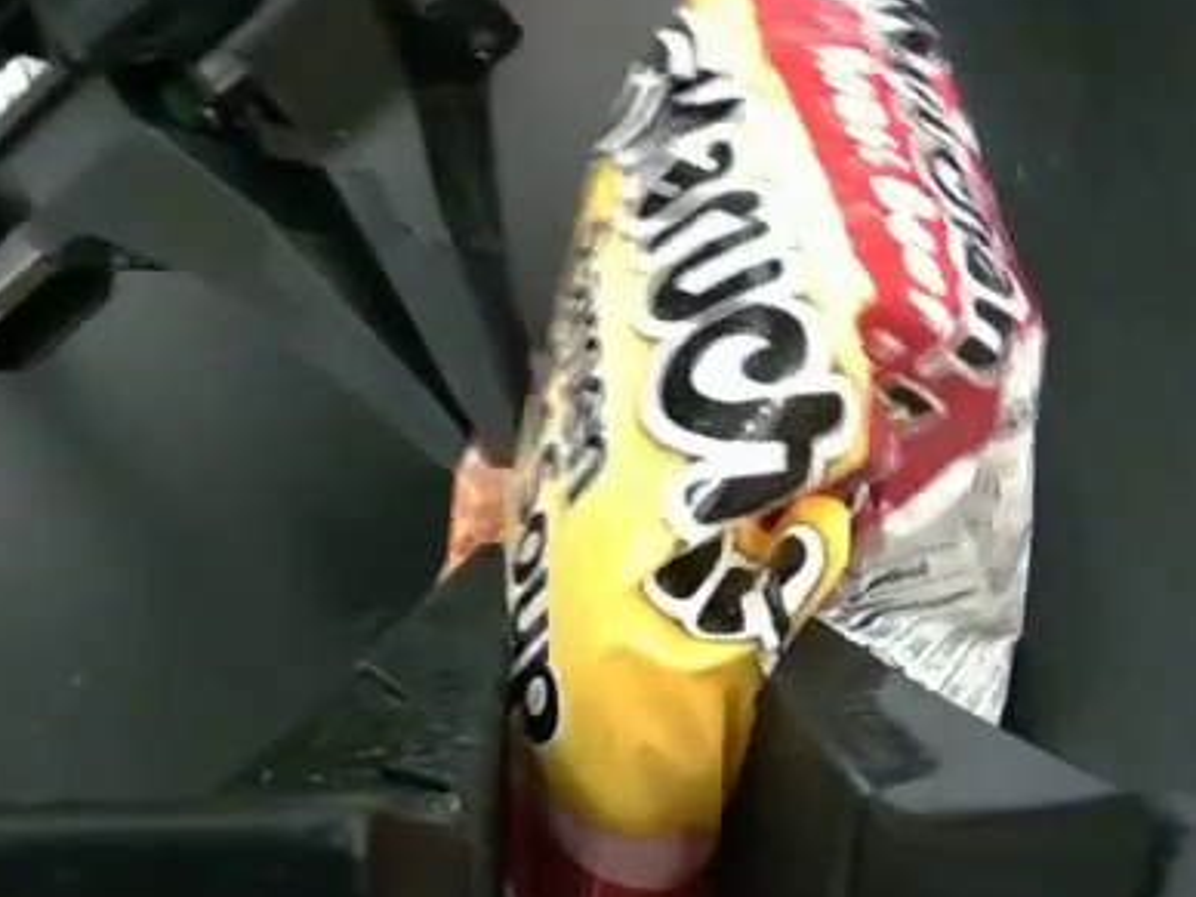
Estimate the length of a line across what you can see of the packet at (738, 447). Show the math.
Physical size ~ 4.0 cm
Endpoints: (535, 396), (959, 504)
Apparent size = sqrt((959 - 535)**2 + (504 - 396)**2) = 438 px
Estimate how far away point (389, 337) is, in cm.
15.6
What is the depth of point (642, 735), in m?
0.077
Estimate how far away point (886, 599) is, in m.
0.095
